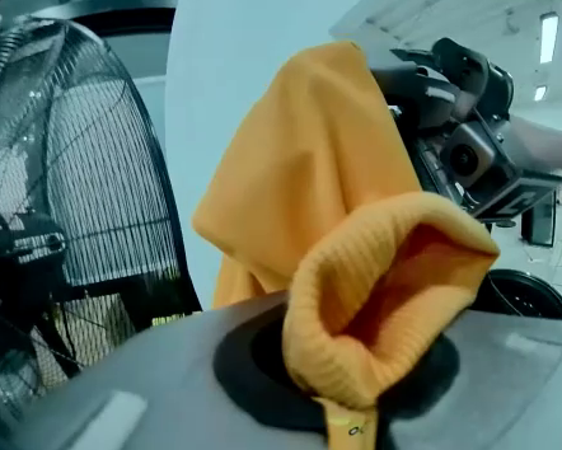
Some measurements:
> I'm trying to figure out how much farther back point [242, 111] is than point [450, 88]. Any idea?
The difference in camera distance, point [242, 111] minus point [450, 88], is 34.7 inches.
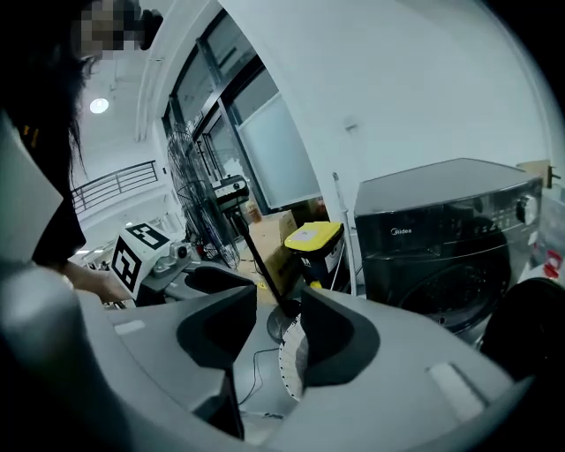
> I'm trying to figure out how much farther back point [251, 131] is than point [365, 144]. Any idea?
The difference in camera distance, point [251, 131] minus point [365, 144], is 30.7 inches.
